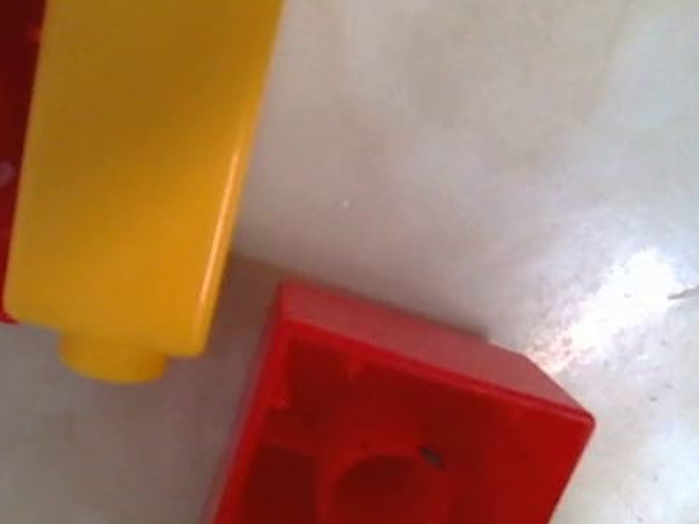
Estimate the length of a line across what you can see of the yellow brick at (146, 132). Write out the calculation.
Actual size: about 1.5 cm
Opposite edges: (29, 113), (250, 150)
Size in the image = sqrt((250 - 29)^2 + (150 - 113)^2) = 224 px
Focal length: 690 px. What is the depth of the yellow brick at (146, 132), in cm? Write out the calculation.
Depth = focal length * actual size / size in the image = 690 * 1.5 / 224 = 4.6 cm
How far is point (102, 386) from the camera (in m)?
0.09
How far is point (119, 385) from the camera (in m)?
0.09
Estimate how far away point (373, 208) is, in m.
0.08
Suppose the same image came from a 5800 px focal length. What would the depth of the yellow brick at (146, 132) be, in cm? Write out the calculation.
Depth = focal length * actual size / size in the image = 5800 * 1.5 / 224 = 38.8 cm
